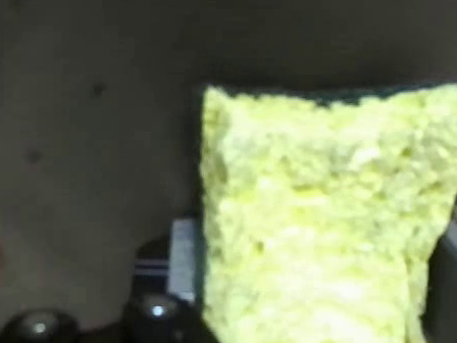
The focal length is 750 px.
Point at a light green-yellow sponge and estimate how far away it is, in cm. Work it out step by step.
Position in the image: (333, 177)
Edges: (206, 243), (437, 239)
Span in the image = sqrt((437 - 206)**2 + (243 - 239)**2) = 231 px
True span ~ 4.6 cm
Distance = focal length * true span / span in the image = 750 * 4.6 / 231 = 14.9 cm
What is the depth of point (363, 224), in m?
0.146
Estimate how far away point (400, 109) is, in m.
0.141
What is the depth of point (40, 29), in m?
0.145
